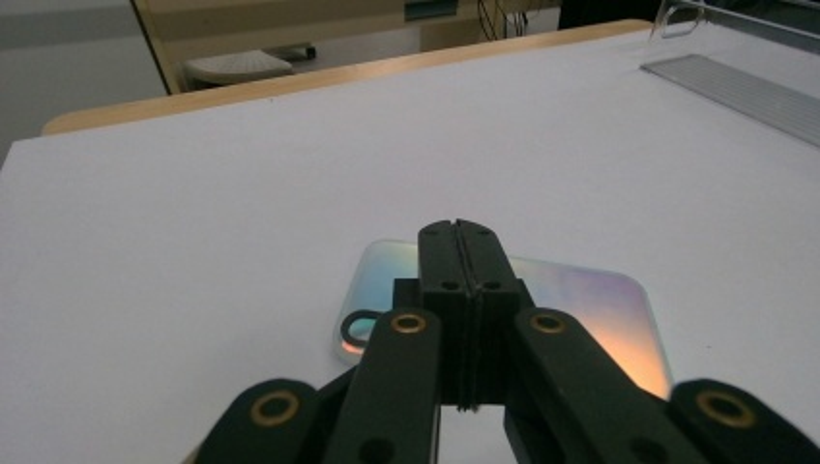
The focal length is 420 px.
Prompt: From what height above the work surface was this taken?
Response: approximately 6.7 in

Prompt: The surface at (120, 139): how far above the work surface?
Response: approximately 0.0 in

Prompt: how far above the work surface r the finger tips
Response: approximately 3.5 in

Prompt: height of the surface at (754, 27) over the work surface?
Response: approximately 2.6 in

